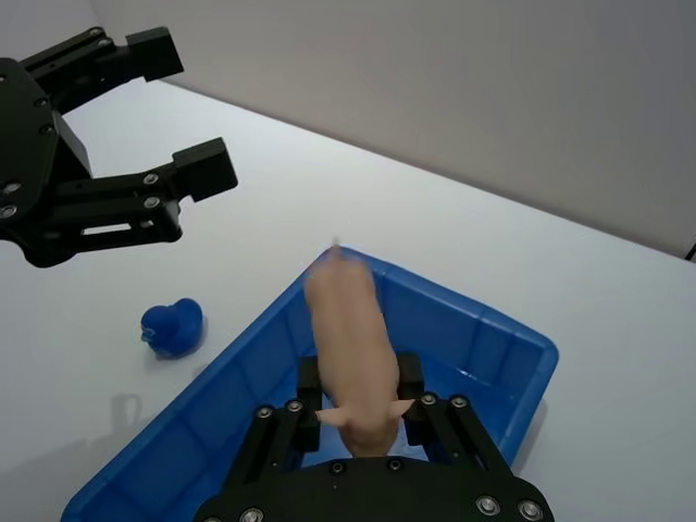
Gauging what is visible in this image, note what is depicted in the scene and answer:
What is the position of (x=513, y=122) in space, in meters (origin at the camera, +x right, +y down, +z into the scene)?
(0.171, -0.141, 0.433)

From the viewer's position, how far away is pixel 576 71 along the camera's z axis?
14.55 inches

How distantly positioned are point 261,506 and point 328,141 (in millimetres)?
517

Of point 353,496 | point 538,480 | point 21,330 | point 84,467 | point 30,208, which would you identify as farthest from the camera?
point 21,330

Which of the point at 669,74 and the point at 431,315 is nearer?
the point at 431,315

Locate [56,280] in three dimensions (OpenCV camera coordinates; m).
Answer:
(-0.295, 0.019, 0.432)

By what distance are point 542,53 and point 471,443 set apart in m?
0.37

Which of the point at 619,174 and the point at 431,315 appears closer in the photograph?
the point at 431,315

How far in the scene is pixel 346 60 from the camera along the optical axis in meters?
0.51

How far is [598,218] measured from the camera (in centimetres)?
43.9

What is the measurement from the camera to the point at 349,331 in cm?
15.3

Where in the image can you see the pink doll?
(348,315)

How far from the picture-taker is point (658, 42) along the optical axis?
326mm

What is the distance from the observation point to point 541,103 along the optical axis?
40.5 centimetres

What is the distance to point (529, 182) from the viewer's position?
0.46 m

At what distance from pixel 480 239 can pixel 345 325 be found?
1.033ft

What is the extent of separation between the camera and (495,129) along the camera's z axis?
45.0 centimetres

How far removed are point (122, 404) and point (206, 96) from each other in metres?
0.51
